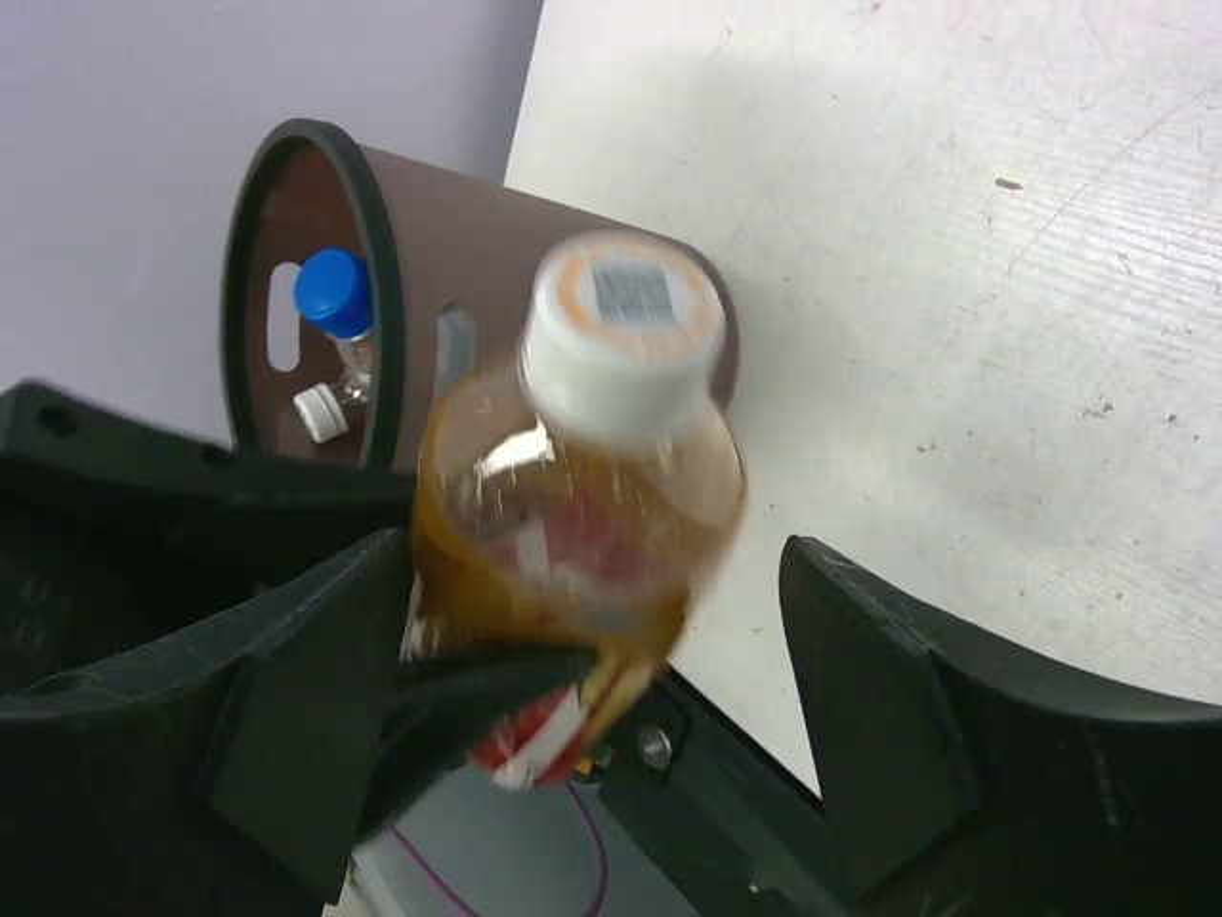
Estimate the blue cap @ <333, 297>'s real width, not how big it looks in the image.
0.029 m.
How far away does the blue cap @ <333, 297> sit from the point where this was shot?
0.282 m.
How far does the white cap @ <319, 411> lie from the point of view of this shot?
0.425 m.
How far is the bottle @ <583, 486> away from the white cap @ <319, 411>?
0.326 m.
